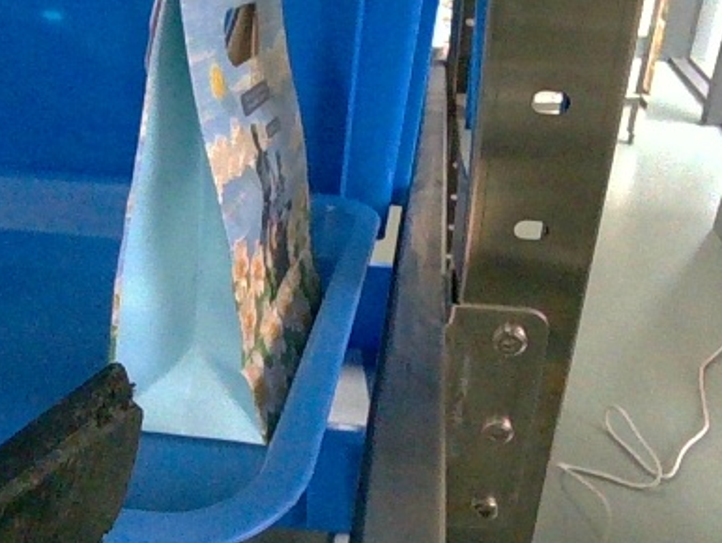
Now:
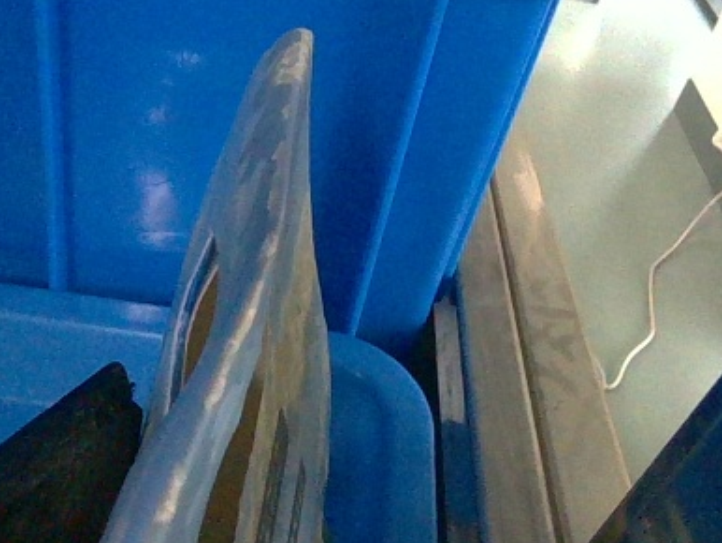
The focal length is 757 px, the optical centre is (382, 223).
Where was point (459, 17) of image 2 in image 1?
out of view
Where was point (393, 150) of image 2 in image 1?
[350, 75]
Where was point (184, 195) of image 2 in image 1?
hidden
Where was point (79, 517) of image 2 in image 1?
on the gripper
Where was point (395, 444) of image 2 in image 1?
[359, 234]
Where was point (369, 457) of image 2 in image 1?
[345, 247]
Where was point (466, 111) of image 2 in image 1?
[386, 48]
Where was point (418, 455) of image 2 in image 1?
[371, 236]
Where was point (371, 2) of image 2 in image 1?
out of view
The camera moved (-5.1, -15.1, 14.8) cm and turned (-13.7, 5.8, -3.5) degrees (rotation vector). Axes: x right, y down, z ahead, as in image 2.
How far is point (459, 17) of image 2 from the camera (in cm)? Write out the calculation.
Same point in image 1: out of view, so can't triangulate
Depth ≈ 19.2 cm
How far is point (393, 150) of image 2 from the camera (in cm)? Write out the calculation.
Same point in image 1: (350, 75)
Lens distortion: small
Without the rotation = (350, 75) rotated by (13.7, -5.8, 3.5) degrees = (282, -133)
Shift in y = -133 − 150 = -283 px
Pixels from centre = -133 − 223 = -356 px
Depth = (focal length × move down − pixels from centre × move ahead) / shift = (757 × (-15.1) − (-356) × 14.8) / (-283) = (-11430.7 − (-5268.8)) / (-283) = -6161.9 / (-283) = 21.8 cm
